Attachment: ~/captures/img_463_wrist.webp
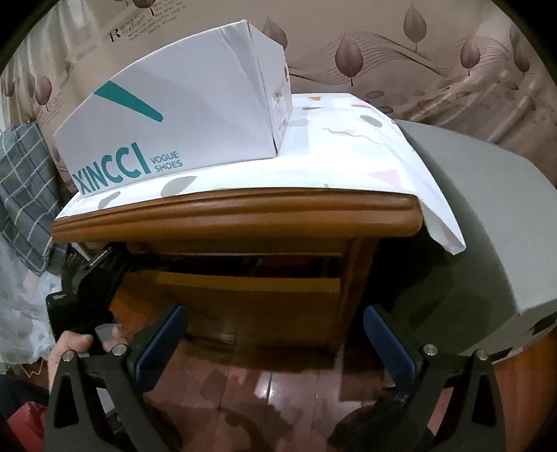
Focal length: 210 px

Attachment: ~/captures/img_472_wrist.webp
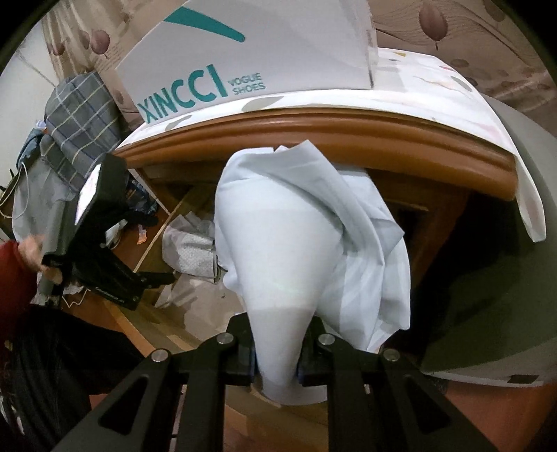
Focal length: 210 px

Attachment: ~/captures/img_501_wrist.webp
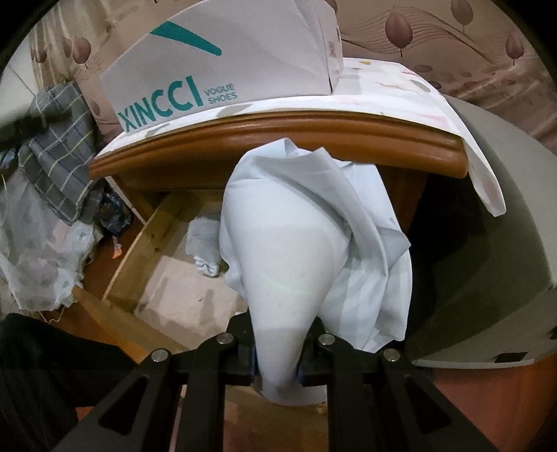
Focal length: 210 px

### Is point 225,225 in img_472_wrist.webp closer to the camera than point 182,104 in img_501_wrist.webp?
Yep.

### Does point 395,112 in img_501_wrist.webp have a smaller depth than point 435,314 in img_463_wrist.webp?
Yep.

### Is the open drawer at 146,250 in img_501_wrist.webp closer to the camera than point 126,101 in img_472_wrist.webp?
Yep.

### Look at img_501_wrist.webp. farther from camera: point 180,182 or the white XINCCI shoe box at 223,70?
Point 180,182.

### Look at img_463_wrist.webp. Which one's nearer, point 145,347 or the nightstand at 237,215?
Point 145,347.

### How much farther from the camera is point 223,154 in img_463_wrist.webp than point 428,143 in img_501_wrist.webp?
64 millimeters.

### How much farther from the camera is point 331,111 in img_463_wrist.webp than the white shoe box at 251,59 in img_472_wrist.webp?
135 millimeters.

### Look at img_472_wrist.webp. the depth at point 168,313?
About 319 millimeters.

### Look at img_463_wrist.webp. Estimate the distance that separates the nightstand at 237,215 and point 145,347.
About 94 millimeters.

